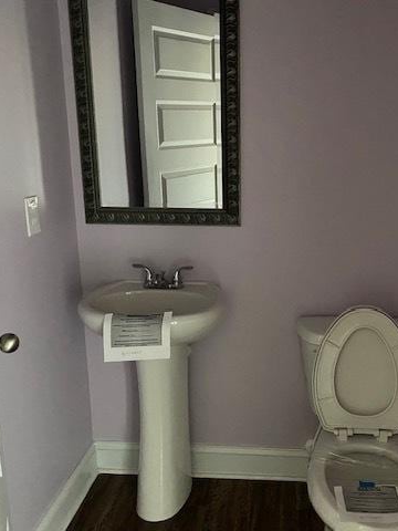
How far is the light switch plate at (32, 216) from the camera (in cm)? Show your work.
Edge pixels: (30, 195), (34, 235)
Physical span ≈ 12.2 cm
Span in pixels = √((34 − 30)² + (235 − 195)²) = 40 px
Focal length ≈ 560 px
Depth = focal length × physical span / span in pixels = 560 × 12.2 / 40 = 170.8 cm
